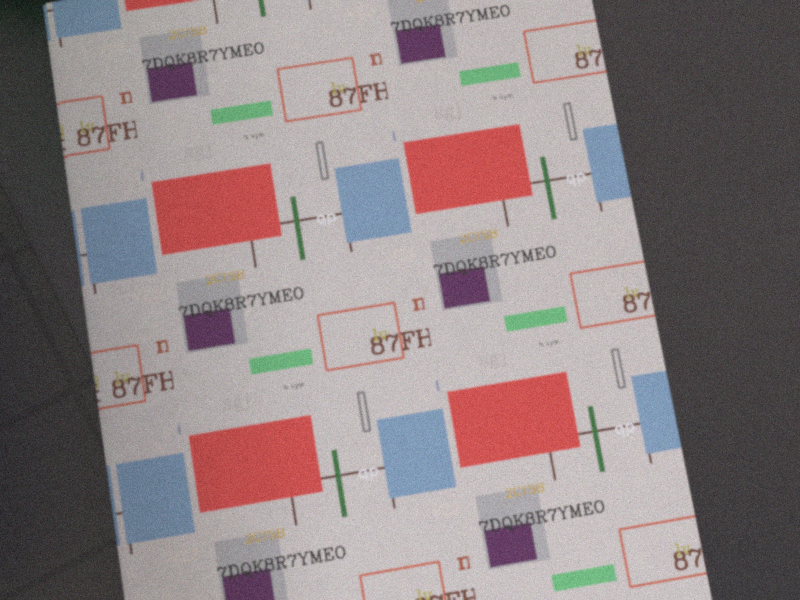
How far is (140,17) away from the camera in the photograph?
1.062ft

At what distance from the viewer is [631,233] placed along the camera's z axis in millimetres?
320

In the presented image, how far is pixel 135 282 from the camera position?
31.4 cm

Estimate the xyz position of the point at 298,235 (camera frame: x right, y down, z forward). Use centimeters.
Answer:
(-2.7, -1.7, 31.7)

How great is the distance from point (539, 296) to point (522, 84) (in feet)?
0.190

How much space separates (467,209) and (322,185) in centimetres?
3.9

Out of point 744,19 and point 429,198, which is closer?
point 429,198

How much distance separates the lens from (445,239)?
12.52 inches

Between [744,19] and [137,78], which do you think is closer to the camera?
[137,78]

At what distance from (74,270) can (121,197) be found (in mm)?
28

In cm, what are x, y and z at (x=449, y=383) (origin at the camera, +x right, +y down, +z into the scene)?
(1.3, 2.2, 31.3)

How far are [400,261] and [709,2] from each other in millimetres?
120

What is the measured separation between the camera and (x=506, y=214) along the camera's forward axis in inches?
12.58

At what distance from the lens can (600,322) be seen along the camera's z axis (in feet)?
1.038

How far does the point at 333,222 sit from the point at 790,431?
138 mm

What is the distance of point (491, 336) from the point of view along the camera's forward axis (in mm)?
315

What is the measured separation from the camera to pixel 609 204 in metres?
0.321

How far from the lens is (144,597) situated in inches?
11.93

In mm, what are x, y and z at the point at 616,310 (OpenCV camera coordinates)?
(57, 3, 317)

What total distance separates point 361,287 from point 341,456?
0.044 meters
